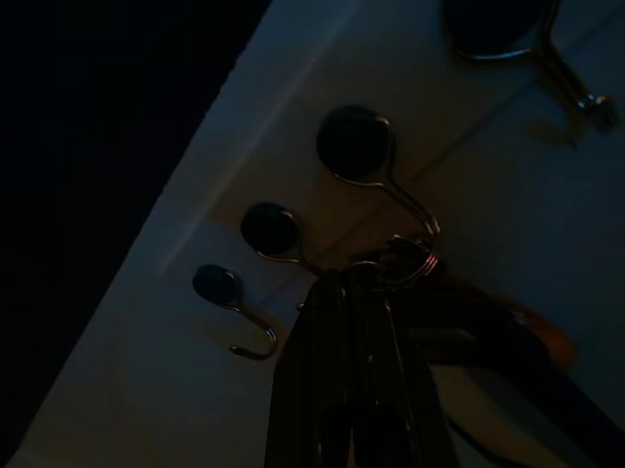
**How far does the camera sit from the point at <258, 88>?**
104 millimeters

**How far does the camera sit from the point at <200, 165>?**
124 millimeters

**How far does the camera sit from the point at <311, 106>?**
101 millimeters

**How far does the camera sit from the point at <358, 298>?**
90 millimeters

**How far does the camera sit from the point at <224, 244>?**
139 millimeters

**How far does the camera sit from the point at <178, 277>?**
155 millimeters

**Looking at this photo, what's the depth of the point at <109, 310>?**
180 millimeters

